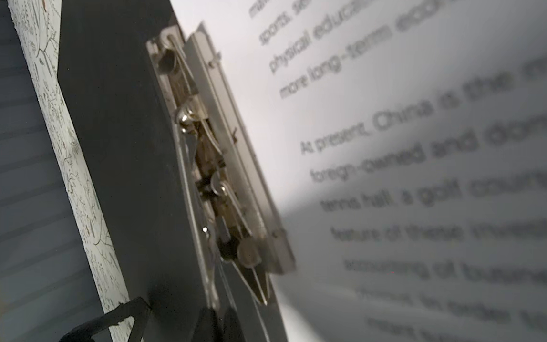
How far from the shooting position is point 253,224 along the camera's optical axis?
10.0 cm

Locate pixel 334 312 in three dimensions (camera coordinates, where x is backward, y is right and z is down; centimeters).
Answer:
(-8.7, 1.4, 3.3)

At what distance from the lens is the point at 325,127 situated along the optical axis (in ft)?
0.227

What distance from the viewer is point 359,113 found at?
6.3 centimetres

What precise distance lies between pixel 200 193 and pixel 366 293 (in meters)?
0.059

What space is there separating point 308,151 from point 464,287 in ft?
0.116

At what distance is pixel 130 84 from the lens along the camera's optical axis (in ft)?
0.497

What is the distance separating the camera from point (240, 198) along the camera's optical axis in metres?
0.101

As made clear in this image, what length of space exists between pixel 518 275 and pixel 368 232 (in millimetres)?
23

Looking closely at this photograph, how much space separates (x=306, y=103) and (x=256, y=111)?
0.017 metres

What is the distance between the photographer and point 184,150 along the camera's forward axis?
0.359 ft

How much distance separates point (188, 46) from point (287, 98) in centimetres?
4.4

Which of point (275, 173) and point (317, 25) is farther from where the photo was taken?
point (275, 173)

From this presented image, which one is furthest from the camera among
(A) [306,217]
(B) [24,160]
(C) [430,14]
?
(B) [24,160]

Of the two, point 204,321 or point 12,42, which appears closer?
point 204,321

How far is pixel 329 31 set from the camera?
61 mm

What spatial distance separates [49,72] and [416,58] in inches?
16.96

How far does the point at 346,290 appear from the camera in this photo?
0.267ft

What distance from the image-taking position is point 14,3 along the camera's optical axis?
439 mm

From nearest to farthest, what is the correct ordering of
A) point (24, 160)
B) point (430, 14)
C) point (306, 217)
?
point (430, 14)
point (306, 217)
point (24, 160)

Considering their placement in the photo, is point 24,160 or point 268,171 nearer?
point 268,171

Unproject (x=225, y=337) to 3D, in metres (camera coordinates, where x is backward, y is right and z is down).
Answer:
(-0.083, -0.013, 0.039)

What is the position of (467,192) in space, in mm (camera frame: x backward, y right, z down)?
(-56, 30, 3)
